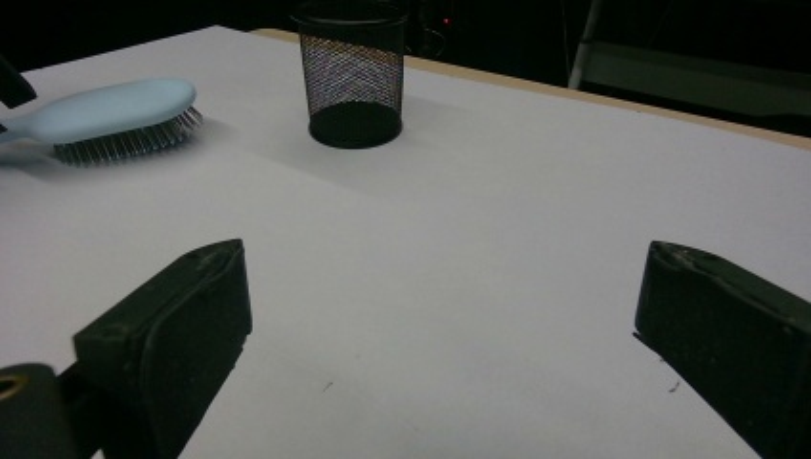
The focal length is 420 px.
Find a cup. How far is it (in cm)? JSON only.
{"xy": [352, 75], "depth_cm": 30.6}
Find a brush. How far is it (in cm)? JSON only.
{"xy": [115, 115], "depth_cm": 30.1}
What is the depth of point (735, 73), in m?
1.357
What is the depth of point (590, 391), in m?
0.181
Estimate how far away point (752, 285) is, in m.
0.068
